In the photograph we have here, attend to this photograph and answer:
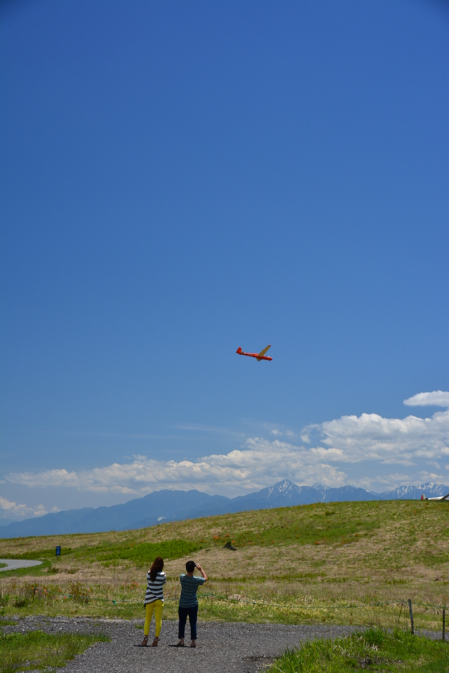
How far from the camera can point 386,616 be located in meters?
20.7

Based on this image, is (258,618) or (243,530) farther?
(243,530)

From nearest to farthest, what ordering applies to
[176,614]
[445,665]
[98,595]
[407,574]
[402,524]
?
[445,665]
[176,614]
[98,595]
[407,574]
[402,524]

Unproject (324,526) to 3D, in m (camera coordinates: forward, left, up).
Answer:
(56.12, -12.50, -23.73)

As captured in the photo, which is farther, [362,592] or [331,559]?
[331,559]

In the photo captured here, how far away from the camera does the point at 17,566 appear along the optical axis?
152ft

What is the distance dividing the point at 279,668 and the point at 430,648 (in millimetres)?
6406

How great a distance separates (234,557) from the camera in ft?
158

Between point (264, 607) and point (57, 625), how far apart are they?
1038cm

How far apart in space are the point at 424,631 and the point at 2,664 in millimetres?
15712

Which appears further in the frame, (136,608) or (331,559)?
(331,559)

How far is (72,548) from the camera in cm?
6203

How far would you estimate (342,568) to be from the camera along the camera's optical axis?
41062 millimetres

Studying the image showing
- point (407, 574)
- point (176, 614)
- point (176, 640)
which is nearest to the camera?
point (176, 640)

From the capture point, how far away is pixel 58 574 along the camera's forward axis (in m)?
40.7

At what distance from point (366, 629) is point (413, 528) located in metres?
40.4

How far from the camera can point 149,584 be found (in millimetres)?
13367

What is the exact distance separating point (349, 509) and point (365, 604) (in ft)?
137

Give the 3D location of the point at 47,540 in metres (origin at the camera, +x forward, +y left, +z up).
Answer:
(71.62, 28.20, -32.49)

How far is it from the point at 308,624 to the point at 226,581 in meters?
19.2

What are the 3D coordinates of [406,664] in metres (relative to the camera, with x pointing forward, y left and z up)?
(13.09, -5.31, -9.55)

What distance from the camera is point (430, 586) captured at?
3297 cm

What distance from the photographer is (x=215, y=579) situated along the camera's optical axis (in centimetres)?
3878
